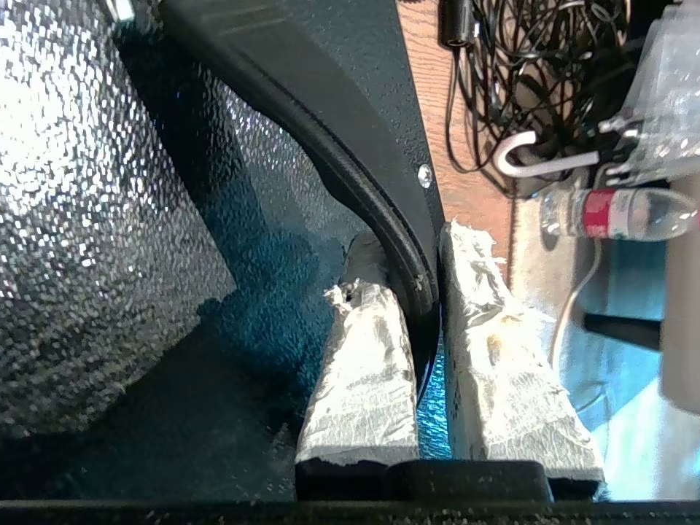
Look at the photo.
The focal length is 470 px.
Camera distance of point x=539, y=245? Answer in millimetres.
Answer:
719 mm
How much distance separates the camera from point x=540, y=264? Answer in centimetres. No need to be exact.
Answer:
72 cm
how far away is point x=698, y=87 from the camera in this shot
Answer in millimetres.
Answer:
466 mm
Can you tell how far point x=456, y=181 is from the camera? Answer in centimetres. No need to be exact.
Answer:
58 cm
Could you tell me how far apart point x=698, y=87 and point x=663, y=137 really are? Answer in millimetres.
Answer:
58 mm
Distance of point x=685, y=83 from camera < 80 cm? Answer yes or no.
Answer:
yes
